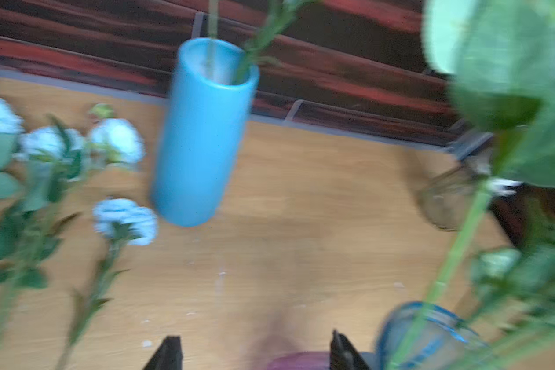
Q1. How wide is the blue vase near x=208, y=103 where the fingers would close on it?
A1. Around 79 mm

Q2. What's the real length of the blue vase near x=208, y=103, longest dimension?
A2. Around 217 mm

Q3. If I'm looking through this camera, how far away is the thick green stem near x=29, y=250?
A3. Around 315 mm

